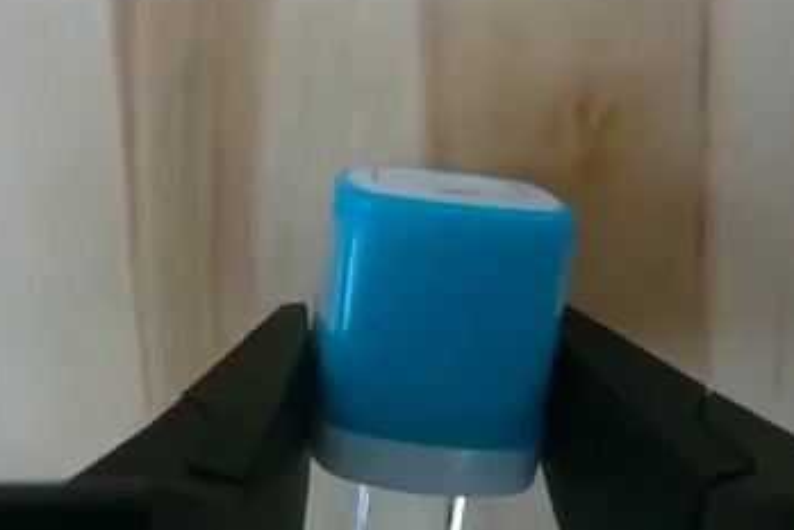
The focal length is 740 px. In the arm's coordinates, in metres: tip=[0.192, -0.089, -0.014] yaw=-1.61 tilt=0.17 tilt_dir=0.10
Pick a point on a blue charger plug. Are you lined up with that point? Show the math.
Blue charger plug: at (437, 319)
Spot straight below the gripper: (427, 328)
Error right in the picture ≈ 0.000 m
Error up in the picture ≈ 0.012 m
Picture right, in the arm's axes = (cos(yaw), sin(yaw)) = (cos(-1.61), sin(-1.61)) = (-0.039, -0.999)
Picture up, in the arm's axes = (-sin(yaw), cos(yaw)) = (0.999, -0.039)
Move = error right · picture right + error up · picture up = 0.000 · (-0.039, -0.999) + 0.012 · (0.999, -0.039) = (0.012, 0.000) m
Goal = tip + move = (0.192, -0.089) + (0.012, 0.000) = (0.204, -0.089) m
Length of the move = √(0.012² + 0.000²) = 0.012 m
Lined up (within 0.02 m)? 0.012 < 0.02, so yes
